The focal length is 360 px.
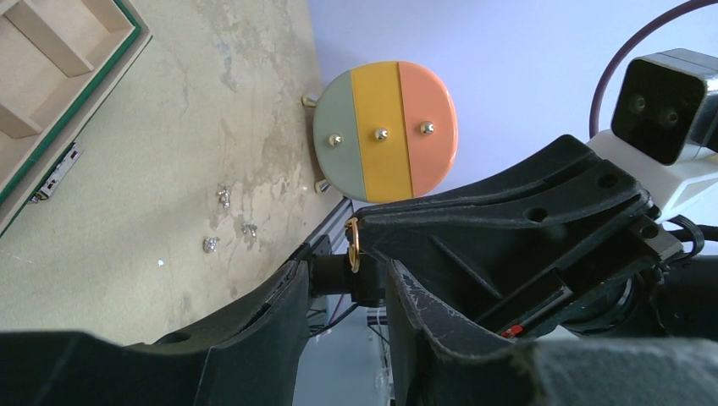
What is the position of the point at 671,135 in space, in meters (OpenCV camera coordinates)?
(0.136, -0.031, 0.159)

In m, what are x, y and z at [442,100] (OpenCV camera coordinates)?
(0.120, -0.164, 0.559)

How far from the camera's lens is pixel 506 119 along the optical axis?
72.0 cm

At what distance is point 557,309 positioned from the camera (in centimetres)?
16.6

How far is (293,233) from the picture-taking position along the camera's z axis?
551 mm

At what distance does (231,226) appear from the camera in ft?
1.316

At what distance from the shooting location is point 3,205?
5.86 inches

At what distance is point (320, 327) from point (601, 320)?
465mm

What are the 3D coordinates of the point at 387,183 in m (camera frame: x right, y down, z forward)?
(0.038, -0.039, 0.608)

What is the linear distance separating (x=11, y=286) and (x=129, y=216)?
86 millimetres

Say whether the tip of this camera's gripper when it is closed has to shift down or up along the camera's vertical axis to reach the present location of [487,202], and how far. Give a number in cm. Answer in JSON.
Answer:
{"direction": "up", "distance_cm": 2.7}

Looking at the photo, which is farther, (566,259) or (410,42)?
(410,42)

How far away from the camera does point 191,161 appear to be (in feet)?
1.142

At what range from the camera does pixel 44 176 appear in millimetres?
166

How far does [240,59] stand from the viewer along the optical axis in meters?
0.449

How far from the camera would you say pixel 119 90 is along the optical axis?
277 millimetres

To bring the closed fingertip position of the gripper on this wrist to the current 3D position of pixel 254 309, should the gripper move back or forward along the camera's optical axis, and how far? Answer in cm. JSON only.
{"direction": "back", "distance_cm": 5.8}

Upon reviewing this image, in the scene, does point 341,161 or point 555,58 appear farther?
point 555,58

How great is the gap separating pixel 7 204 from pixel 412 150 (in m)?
0.499

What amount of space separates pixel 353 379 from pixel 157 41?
26.41 inches

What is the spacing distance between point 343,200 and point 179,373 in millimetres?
766

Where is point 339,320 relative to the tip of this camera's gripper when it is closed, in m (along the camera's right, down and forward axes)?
(-0.039, 0.191, 0.537)

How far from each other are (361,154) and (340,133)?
0.050 m

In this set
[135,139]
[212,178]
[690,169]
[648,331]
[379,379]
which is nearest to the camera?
[690,169]

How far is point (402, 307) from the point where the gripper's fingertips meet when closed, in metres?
0.058

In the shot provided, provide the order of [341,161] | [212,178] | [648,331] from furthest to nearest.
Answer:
[341,161] → [212,178] → [648,331]

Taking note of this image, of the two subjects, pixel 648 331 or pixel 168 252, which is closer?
pixel 648 331
